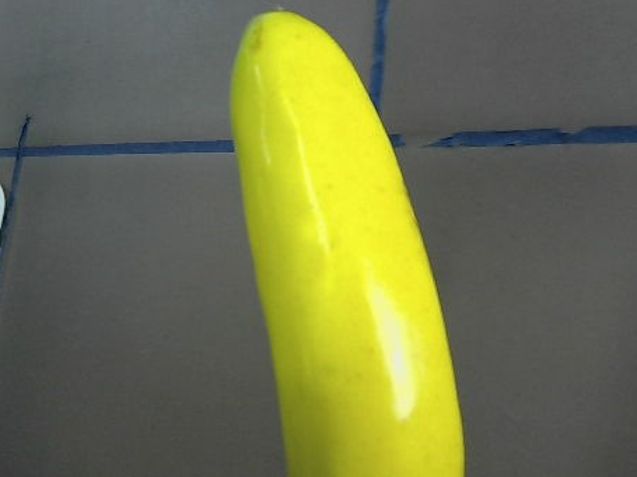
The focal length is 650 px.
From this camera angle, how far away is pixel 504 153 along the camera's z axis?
0.40 m

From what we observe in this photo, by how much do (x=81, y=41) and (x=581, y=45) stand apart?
0.47 metres

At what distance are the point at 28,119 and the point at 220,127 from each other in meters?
0.26

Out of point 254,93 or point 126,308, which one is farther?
point 126,308

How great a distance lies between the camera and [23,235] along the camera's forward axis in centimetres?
63.5

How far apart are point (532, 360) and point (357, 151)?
26.7cm

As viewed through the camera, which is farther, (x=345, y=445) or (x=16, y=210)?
(x=16, y=210)

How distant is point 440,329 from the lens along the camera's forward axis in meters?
0.14

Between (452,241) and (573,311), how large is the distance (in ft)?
0.27

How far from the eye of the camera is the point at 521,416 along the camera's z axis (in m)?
0.37

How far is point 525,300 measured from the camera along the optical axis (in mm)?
380

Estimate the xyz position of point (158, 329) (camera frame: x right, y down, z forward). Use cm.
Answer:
(-12.8, 7.3, 52.3)

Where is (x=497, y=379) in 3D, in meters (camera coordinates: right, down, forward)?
(0.104, 0.082, 0.382)

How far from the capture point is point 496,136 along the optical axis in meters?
0.40

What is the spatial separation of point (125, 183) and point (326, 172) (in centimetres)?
46.0

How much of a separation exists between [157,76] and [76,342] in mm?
245

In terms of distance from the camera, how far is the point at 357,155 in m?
0.15

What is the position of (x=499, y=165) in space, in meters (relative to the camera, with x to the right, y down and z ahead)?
(0.112, -0.045, 0.399)

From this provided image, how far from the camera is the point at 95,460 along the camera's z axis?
1.766 ft

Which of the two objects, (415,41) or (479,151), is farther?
(415,41)

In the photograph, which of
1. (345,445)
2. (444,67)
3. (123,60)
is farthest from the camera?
(123,60)

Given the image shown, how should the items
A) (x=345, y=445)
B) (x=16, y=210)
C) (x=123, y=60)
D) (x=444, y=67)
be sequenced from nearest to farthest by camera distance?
1. (x=345, y=445)
2. (x=444, y=67)
3. (x=123, y=60)
4. (x=16, y=210)

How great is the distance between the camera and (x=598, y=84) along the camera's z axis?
0.38 m
